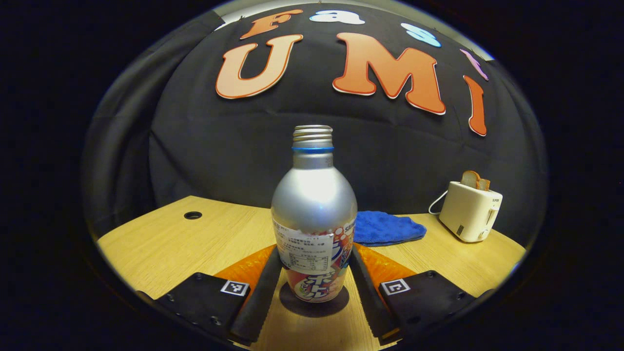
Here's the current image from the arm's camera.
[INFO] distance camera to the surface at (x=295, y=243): 3.7 inches
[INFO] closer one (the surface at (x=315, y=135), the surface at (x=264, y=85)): The surface at (x=315, y=135)
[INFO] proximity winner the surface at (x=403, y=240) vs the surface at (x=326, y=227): The surface at (x=326, y=227)
